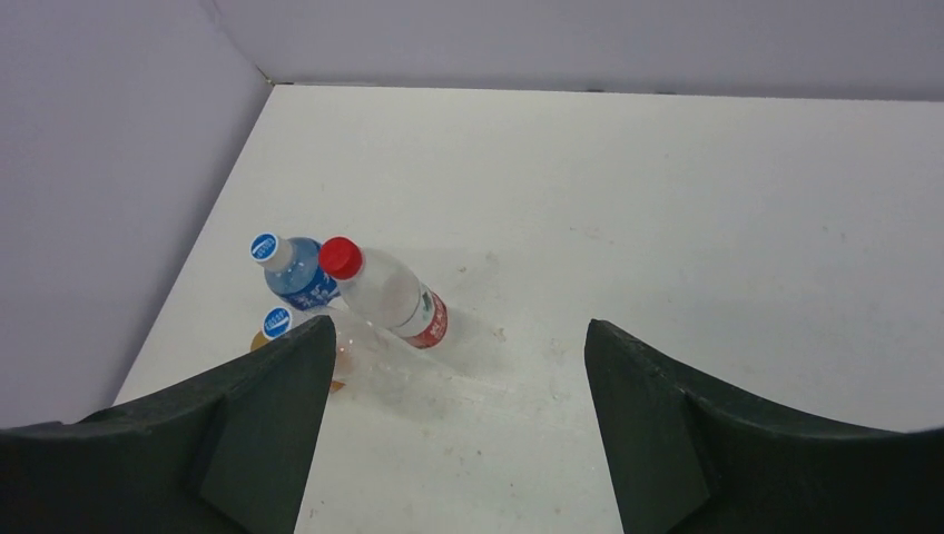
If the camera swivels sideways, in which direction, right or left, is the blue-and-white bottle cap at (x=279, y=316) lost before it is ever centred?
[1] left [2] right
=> [2]
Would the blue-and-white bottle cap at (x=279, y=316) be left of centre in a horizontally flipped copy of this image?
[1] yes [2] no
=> [2]
